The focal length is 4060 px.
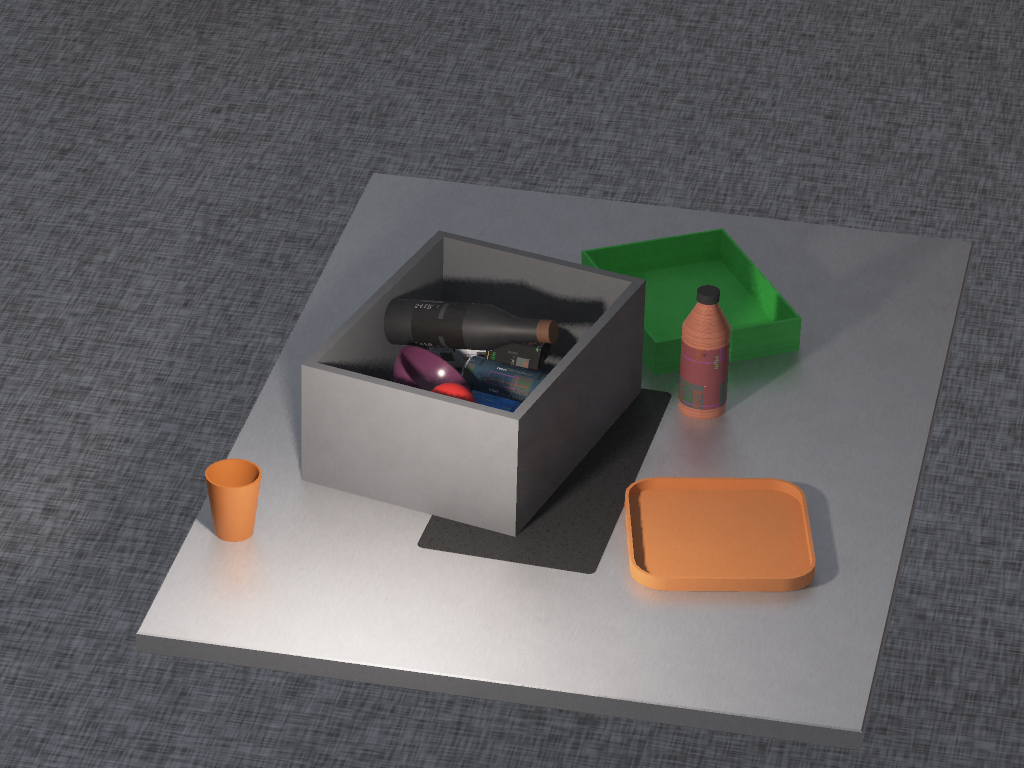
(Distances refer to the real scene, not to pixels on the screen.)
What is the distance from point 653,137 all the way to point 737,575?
102.65 inches

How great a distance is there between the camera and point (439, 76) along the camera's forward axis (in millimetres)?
7718

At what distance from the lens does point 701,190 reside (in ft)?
24.081

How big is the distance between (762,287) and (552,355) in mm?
348

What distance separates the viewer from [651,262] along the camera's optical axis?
5669 millimetres

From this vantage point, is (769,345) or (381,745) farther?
(381,745)

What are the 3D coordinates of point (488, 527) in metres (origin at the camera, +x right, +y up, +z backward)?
(-0.029, -0.180, -5.086)

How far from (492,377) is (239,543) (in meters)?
0.448

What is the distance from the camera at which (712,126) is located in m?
7.563

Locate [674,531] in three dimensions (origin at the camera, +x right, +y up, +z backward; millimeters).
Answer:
(204, -185, -5088)

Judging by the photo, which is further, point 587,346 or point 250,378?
point 250,378

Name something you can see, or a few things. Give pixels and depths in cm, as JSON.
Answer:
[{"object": "tray", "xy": [719, 534], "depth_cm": 508.5}, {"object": "bin", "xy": [676, 295], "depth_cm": 561.5}]

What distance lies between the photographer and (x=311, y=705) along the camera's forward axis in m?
5.916

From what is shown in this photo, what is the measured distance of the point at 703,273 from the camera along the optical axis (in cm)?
567.1

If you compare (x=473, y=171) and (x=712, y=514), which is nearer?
(x=712, y=514)

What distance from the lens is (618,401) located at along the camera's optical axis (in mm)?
5316

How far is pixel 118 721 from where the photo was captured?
587.0cm

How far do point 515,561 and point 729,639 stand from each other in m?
0.305
